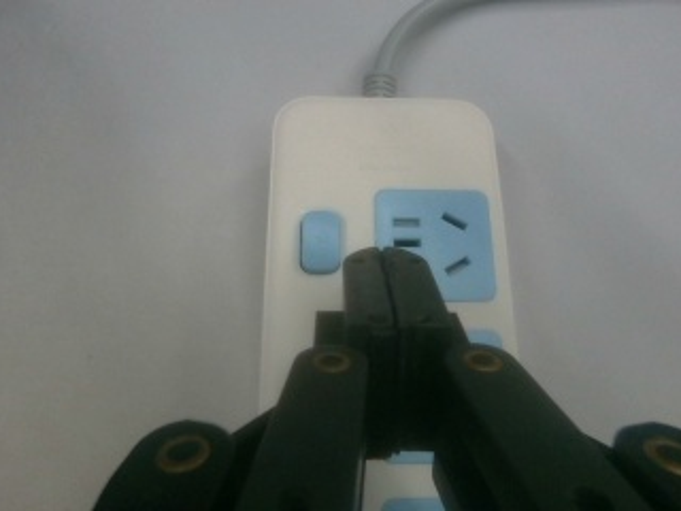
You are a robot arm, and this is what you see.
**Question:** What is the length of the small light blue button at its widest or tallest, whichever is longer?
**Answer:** 0.7 in

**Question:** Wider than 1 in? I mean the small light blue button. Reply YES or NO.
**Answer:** NO

